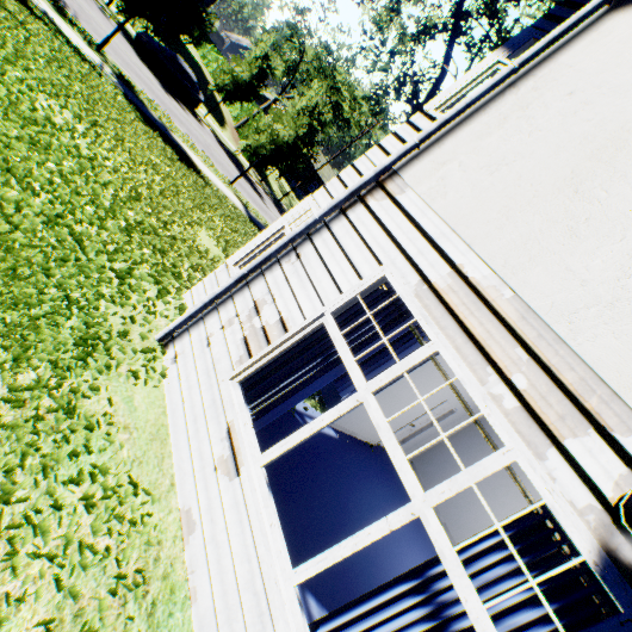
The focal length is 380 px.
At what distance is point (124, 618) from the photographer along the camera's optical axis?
2653 millimetres

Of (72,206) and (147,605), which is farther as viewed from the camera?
(72,206)

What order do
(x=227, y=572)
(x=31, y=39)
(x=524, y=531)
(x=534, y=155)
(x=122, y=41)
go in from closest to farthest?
(x=524, y=531)
(x=227, y=572)
(x=534, y=155)
(x=31, y=39)
(x=122, y=41)

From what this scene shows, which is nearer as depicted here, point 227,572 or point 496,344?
point 496,344

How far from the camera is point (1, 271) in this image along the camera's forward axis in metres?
3.40

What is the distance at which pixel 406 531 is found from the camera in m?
8.25

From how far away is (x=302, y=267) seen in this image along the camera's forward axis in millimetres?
4174

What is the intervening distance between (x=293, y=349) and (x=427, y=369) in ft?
15.4

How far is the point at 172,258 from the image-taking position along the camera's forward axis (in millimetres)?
6703

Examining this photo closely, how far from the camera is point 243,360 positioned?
4009 millimetres

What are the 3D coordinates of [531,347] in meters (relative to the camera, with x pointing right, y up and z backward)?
(1.53, -0.22, -2.66)

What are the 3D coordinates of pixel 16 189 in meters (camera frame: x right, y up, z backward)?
(-3.55, 1.51, -4.62)

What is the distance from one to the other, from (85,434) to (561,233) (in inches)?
162

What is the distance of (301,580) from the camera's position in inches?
111

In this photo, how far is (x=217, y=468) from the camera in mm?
3586

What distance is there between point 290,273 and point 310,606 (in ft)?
12.2

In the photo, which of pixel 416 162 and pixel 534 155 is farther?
pixel 416 162

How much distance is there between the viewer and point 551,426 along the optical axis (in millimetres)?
2405

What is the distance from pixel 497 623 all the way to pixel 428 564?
503 mm

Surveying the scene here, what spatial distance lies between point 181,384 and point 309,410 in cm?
384

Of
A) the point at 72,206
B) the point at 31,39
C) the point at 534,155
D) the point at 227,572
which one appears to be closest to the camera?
the point at 227,572

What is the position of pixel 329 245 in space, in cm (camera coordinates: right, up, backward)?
(15, 77, -411)

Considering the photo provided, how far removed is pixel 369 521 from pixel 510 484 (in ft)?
19.7
